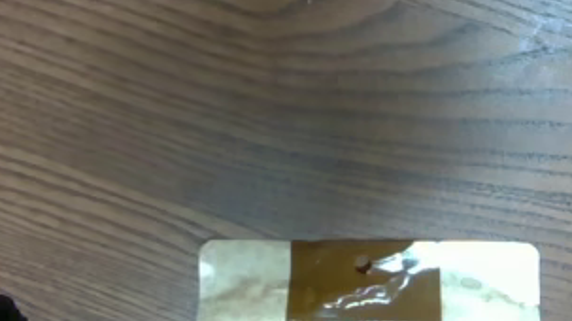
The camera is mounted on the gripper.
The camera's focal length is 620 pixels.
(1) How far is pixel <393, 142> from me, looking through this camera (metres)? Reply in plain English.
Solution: Pixel <393, 142> lies at roughly 0.274 m from the camera.
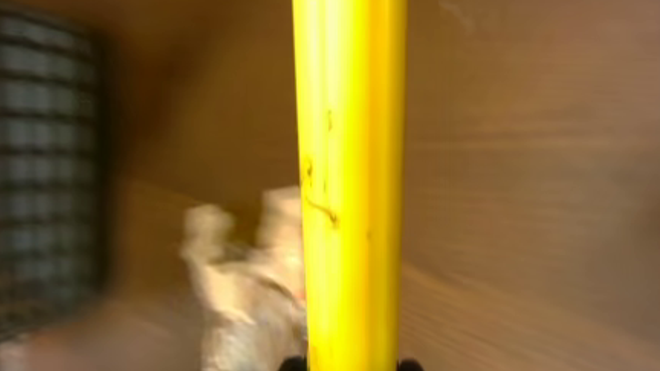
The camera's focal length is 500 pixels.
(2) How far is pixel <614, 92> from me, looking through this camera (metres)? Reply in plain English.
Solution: Pixel <614, 92> lies at roughly 0.266 m from the camera.
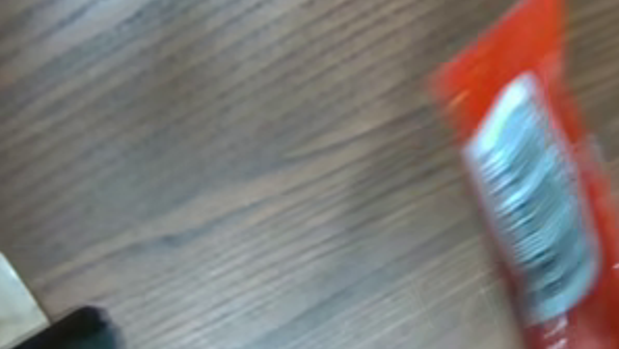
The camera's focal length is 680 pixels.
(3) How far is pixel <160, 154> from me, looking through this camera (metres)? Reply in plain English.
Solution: Pixel <160, 154> lies at roughly 0.279 m from the camera.
